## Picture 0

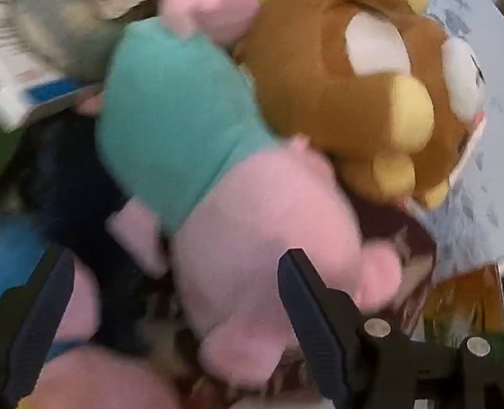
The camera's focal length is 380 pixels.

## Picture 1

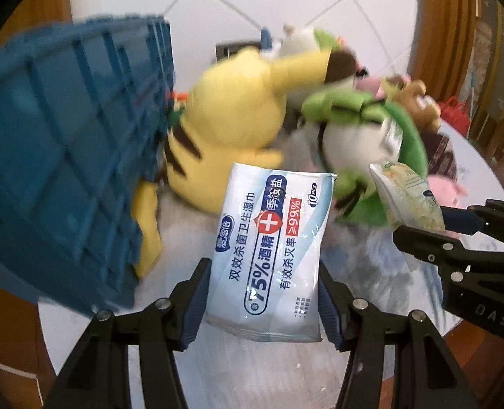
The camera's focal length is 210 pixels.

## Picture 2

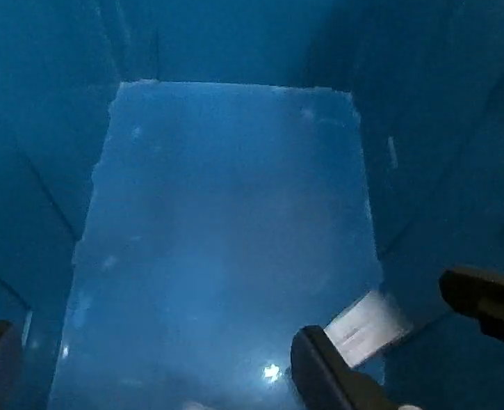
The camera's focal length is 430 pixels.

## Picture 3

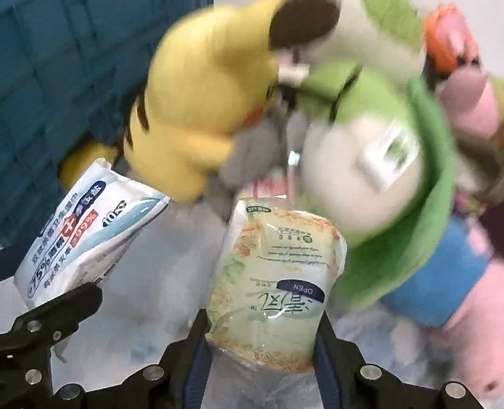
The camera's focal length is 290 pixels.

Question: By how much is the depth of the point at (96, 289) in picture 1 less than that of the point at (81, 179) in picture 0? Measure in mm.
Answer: 93

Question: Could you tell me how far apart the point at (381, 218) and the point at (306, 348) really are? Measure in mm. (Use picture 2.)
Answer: 363

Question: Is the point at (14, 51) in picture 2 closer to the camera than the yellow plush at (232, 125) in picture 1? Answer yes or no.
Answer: No.

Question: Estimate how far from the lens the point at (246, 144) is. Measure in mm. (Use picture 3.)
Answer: 222

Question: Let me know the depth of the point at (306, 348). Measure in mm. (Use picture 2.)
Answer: 101

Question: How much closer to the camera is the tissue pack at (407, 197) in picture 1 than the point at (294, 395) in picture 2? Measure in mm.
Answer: 253

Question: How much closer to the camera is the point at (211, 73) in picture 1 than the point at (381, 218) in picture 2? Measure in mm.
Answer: 234

